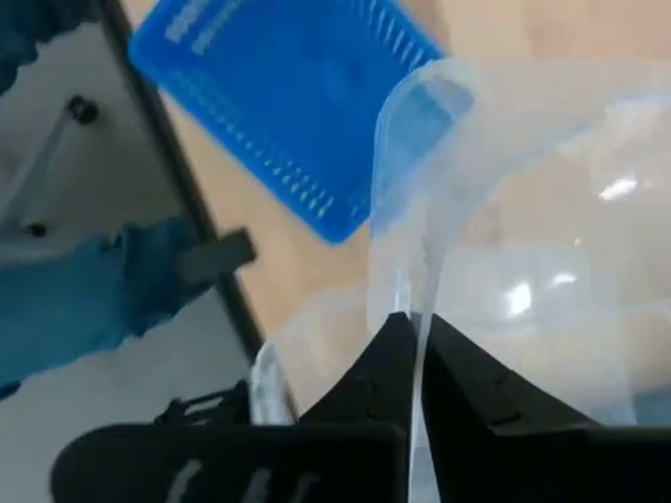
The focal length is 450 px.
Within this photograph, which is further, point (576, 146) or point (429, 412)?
point (576, 146)

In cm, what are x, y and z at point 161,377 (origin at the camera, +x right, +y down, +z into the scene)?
(-38.0, 27.8, 101.9)

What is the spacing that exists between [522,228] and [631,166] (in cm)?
8.4

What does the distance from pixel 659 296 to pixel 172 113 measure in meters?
0.365

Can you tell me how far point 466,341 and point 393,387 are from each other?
0.024 m

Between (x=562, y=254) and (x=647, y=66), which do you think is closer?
(x=647, y=66)

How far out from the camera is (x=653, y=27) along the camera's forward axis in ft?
0.861

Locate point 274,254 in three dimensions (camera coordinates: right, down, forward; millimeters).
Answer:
(-43, 3, 328)

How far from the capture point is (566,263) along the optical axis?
1.031 feet

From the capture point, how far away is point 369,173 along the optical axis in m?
0.304

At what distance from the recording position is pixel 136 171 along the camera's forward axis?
93.9 cm

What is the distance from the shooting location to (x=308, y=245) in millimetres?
323

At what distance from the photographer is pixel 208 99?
0.284 m

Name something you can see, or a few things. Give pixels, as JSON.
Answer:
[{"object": "clear basket", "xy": [590, 238]}]

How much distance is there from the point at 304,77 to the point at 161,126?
0.102m

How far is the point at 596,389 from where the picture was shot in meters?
0.328

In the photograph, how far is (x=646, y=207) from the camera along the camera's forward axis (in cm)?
30.3

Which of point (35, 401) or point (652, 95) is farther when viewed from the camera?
point (35, 401)
